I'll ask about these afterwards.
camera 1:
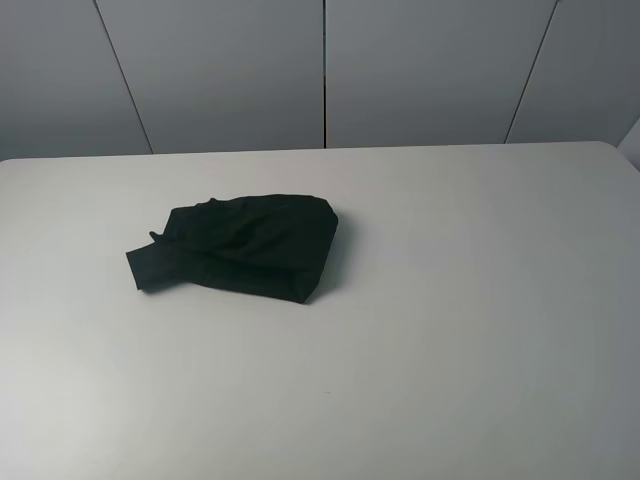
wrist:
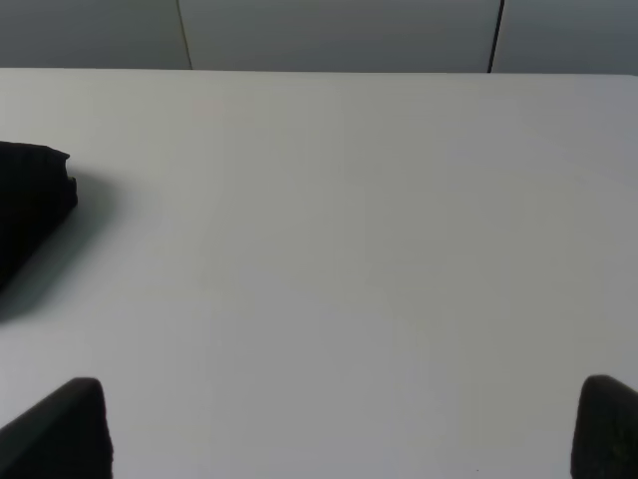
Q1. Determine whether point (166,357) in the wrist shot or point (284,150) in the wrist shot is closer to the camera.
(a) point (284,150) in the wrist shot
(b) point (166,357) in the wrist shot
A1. (b) point (166,357) in the wrist shot

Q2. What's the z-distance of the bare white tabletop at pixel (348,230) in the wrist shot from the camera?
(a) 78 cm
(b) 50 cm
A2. (b) 50 cm

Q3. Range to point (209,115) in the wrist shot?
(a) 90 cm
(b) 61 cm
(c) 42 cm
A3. (b) 61 cm

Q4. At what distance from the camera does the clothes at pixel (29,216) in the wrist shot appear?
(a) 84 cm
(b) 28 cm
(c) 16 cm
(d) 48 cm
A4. (d) 48 cm

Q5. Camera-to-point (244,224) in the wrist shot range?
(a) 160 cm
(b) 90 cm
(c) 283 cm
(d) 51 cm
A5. (d) 51 cm

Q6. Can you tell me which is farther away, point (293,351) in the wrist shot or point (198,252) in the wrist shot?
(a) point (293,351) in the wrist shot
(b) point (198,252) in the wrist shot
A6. (b) point (198,252) in the wrist shot

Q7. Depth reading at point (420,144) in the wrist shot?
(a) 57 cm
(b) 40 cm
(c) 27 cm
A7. (a) 57 cm

